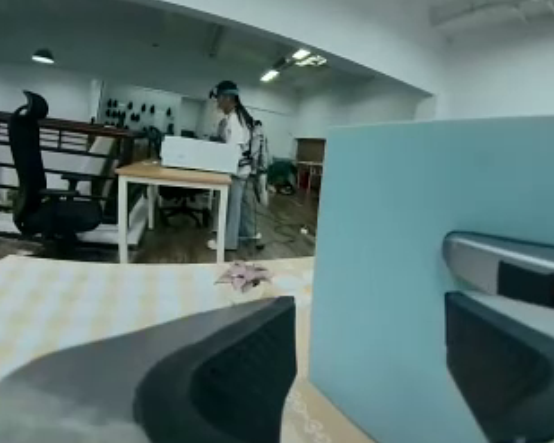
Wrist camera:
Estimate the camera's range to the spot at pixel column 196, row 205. approximately 11.7 ft
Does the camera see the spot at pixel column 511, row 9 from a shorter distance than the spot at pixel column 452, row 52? yes
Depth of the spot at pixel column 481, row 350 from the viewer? approximately 0.2 ft
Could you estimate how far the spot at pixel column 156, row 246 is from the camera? approximately 8.7 ft
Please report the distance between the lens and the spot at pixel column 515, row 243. approximately 0.4 ft
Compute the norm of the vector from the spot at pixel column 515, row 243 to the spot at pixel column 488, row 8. approximately 11.7 ft
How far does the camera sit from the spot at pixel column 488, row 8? approximately 5.8 ft
